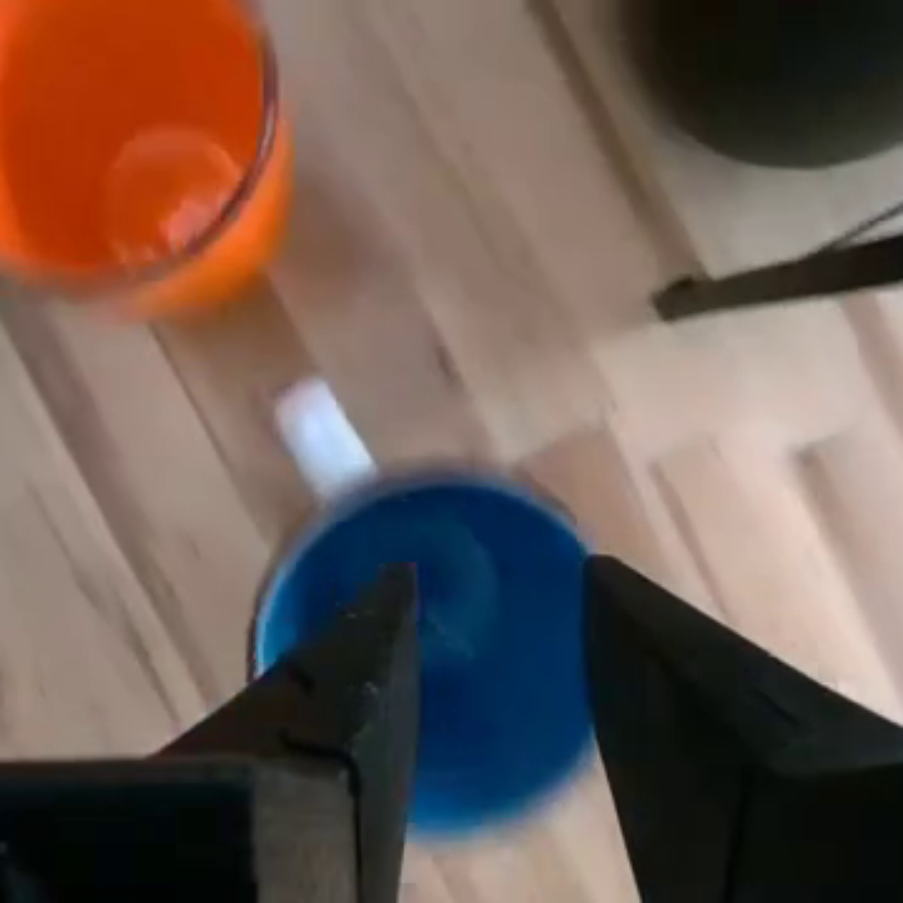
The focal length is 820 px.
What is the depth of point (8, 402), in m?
0.28
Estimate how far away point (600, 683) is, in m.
0.10
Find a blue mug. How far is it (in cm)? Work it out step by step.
Location: (512, 756)
Opposite edges: (326, 506), (578, 766)
Size in pixels = √((578 - 326)² + (766 - 506)²) = 362 px
Actual size ≈ 8.9 cm
Distance = focal length · actual size / size in pixels = 820 · 8.9 / 362 = 20.2 cm
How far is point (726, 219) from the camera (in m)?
0.29
